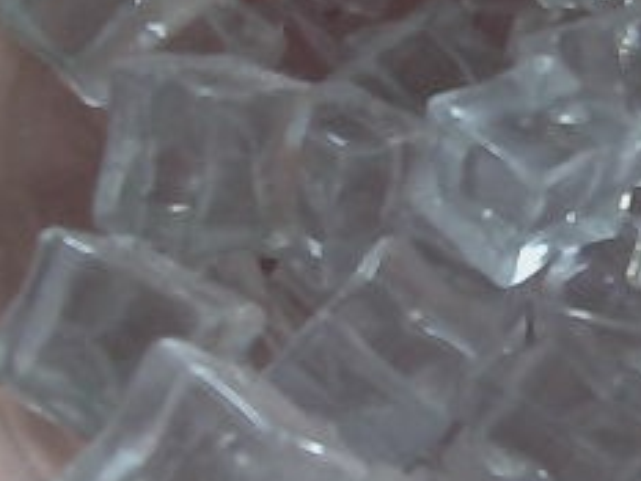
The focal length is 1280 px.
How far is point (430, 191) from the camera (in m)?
0.19
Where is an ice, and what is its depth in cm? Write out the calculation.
Pixel: (97, 298)
Edges: (77, 429), (162, 259)
Span in pixels = sqrt((162 - 77)**2 + (429 - 259)**2) = 190 px
Real span ~ 2.5 cm
Depth = focal length * real span / span in pixels = 1280 * 2.5 / 190 = 16.8 cm
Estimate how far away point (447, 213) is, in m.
0.19
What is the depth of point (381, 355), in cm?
17.8
